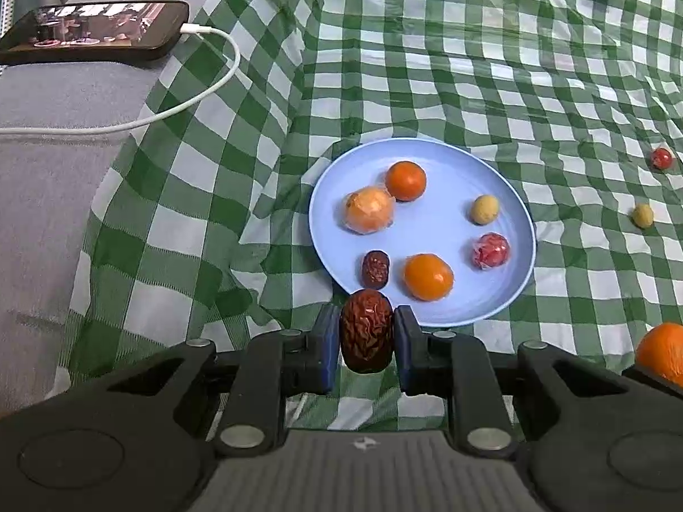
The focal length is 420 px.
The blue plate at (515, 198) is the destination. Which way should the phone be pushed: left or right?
Right.
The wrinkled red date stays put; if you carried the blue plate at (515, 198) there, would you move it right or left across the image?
Left.
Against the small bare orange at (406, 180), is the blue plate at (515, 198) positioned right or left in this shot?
Right.
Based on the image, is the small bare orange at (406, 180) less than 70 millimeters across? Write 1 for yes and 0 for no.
1
